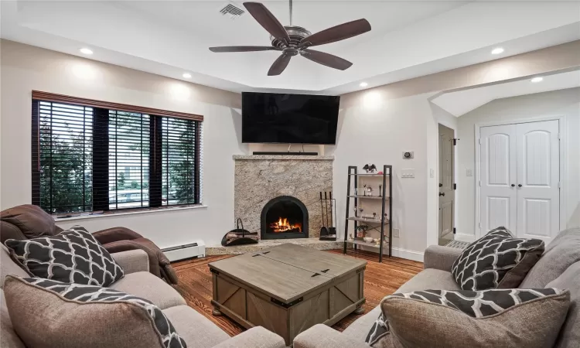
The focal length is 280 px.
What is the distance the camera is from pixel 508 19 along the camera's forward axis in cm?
281

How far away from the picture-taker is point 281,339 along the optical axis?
1068 mm

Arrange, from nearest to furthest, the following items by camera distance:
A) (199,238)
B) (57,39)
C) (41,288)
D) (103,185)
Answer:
(41,288)
(57,39)
(103,185)
(199,238)

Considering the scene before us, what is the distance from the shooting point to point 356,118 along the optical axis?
4.52 meters

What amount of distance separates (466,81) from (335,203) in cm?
256

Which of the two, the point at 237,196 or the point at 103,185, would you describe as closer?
the point at 103,185

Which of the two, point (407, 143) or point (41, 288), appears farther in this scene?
point (407, 143)

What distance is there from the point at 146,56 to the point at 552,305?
3916mm

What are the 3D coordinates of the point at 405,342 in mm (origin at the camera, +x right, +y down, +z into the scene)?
(325, 473, 777)

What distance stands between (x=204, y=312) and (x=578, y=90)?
227 inches

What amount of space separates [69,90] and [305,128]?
3120 millimetres

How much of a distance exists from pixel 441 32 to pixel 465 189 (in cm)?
299

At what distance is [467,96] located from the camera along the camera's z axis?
4.13 meters

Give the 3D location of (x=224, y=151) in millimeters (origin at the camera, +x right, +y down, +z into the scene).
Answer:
(-1034, -349, 4367)

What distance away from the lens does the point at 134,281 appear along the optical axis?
1867 mm

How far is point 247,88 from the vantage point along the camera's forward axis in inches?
169

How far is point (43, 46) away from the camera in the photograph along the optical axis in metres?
2.88

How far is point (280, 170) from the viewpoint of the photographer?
461 cm

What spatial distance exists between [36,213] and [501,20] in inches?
179

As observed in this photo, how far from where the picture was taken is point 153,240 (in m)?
3.70

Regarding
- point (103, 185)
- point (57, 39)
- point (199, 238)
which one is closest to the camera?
point (57, 39)

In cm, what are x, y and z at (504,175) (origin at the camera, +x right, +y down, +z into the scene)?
(361, 3, 464)
